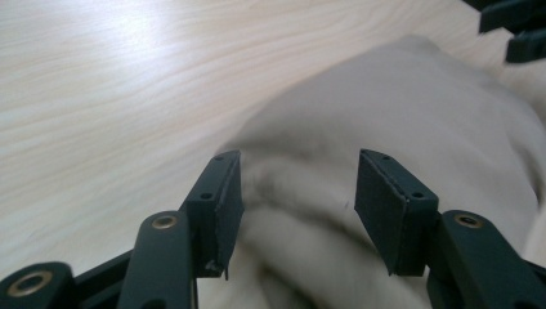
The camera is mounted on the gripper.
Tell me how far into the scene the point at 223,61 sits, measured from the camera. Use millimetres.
227
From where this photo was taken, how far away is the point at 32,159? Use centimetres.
14.6
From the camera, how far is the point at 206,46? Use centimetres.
23.1
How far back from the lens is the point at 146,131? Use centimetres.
17.2
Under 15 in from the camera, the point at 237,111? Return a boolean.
True
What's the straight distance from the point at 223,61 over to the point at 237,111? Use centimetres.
5.4
